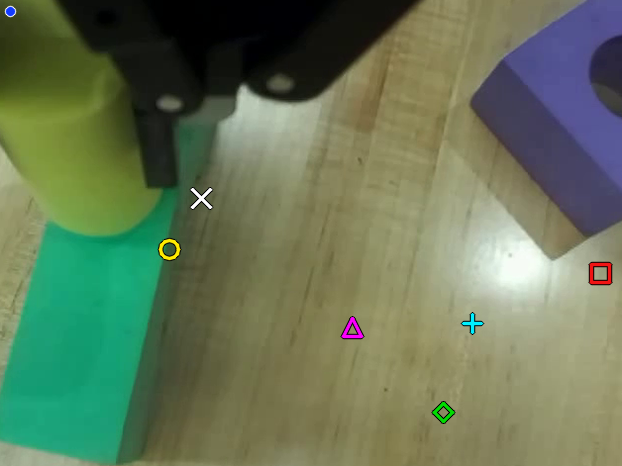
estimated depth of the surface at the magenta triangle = 29.4 centimetres
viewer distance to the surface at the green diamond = 29.1 centimetres
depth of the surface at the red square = 31.8 centimetres
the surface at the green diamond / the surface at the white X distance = 12.6 centimetres
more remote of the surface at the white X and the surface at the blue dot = the surface at the white X
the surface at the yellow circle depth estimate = 22.1 centimetres
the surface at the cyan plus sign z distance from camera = 30.3 centimetres
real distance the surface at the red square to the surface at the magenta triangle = 10.5 centimetres
